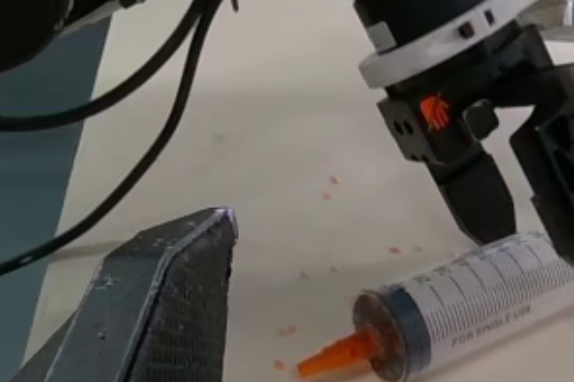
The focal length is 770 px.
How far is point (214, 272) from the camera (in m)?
0.092
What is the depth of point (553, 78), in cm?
25.9
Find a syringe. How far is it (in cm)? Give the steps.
Pixel: (419, 324)
Edge pixels: (419, 273), (459, 358)
Size in the image = sqrt((459 - 419)^2 + (358 - 273)^2) = 94 px
Actual size ≈ 3.5 cm
Distance = focal length * actual size / size in the image = 770 * 3.5 / 94 = 28.7 cm
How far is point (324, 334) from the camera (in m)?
0.294
